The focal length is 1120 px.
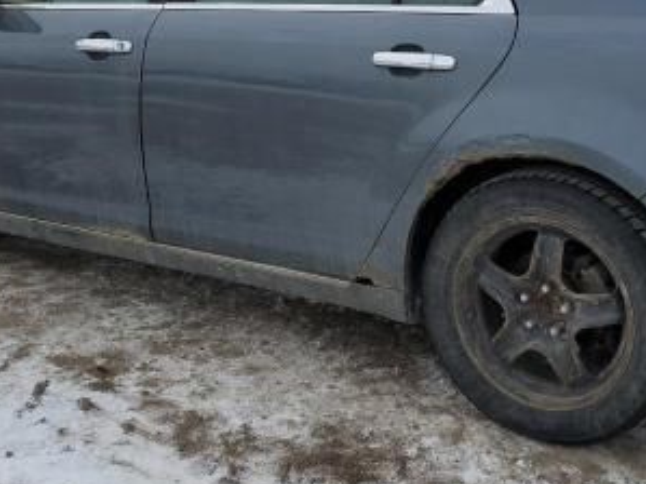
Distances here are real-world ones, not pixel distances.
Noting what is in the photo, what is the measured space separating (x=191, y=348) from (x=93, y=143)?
75 cm

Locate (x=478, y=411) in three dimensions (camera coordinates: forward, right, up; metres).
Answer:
(3.18, 0.44, -0.48)

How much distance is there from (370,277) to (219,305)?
3.15ft

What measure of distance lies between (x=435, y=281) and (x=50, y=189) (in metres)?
1.54

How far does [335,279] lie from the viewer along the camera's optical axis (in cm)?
331

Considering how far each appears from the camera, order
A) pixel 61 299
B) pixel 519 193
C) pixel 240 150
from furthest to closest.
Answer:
1. pixel 61 299
2. pixel 240 150
3. pixel 519 193

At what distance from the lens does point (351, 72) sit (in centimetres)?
308

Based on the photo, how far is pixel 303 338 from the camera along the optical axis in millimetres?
3742

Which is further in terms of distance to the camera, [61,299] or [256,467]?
[61,299]

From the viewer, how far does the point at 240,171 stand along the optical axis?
339 cm

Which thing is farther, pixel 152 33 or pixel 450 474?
pixel 152 33

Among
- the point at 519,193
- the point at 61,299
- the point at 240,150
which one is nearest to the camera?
the point at 519,193

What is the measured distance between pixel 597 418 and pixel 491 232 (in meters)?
0.55

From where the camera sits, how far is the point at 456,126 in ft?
9.50

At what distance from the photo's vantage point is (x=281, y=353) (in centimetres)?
362

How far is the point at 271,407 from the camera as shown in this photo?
3260 millimetres

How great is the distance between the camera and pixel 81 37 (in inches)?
147

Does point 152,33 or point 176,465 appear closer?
point 176,465

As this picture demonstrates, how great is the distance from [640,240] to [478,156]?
1.55ft

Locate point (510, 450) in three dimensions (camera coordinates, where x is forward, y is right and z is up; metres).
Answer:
(2.96, 0.50, -0.55)

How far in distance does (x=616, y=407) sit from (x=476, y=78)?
0.92m

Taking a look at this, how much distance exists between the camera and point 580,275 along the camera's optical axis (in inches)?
114

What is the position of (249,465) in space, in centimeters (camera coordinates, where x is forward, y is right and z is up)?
(293, -18, -57)
